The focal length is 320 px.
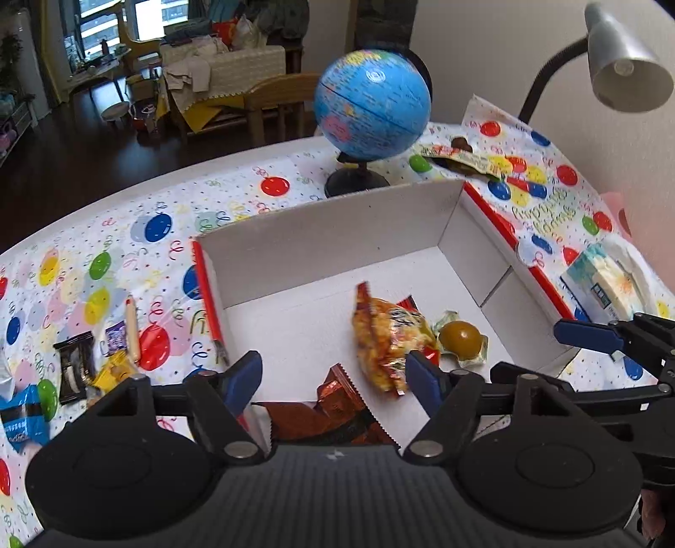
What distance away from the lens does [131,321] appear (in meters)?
0.291

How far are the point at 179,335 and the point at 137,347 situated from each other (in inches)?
1.97

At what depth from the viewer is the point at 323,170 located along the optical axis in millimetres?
472

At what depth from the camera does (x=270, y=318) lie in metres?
0.319

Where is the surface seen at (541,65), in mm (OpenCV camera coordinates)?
(507, -527, 509)

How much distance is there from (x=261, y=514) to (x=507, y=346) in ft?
1.129

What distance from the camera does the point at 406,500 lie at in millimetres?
45

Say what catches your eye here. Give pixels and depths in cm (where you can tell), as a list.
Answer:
- white cardboard box [338,219]: 29.0 cm
- tissue pack [603,283]: 30.7 cm
- orange-red chip bag [386,337]: 24.0 cm
- pale stick-shaped snack [132,329]: 28.7 cm
- blue packet [23,415]
- globe [371,106]: 28.3 cm

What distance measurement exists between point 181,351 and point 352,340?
6.87 inches

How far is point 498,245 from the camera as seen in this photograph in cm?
29.0

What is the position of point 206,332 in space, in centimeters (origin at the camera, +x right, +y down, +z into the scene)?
(-13.0, 5.3, 30.2)

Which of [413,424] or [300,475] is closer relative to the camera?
[300,475]

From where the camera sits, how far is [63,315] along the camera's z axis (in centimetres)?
28.9

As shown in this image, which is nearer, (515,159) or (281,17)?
(515,159)

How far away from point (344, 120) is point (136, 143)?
7.444 ft

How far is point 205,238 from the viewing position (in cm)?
23.9

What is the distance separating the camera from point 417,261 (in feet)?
1.246

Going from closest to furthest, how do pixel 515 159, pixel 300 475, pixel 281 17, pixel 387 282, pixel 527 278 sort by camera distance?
pixel 300 475
pixel 527 278
pixel 387 282
pixel 515 159
pixel 281 17
